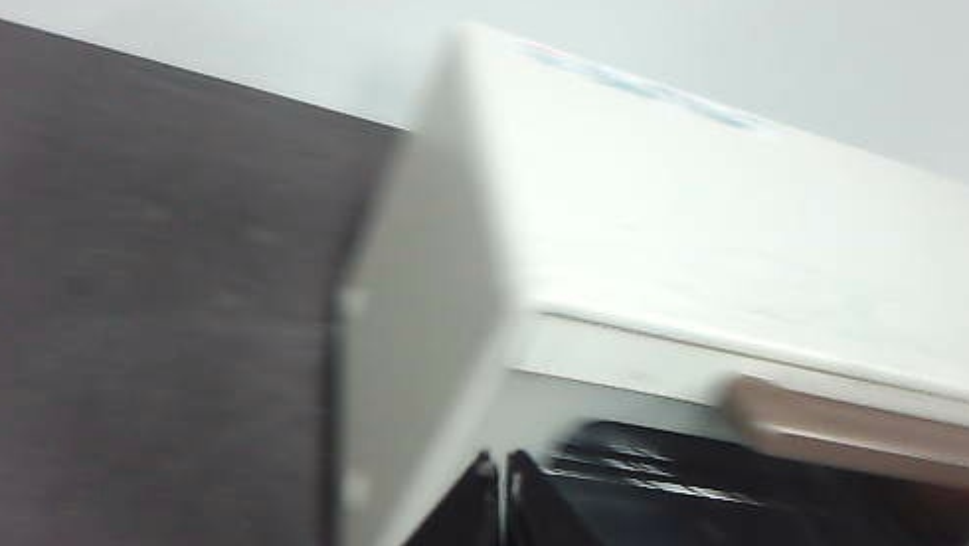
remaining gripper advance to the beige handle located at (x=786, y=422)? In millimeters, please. 140mm
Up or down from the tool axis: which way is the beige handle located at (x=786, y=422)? down
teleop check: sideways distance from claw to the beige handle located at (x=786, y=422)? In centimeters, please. right 8.7cm
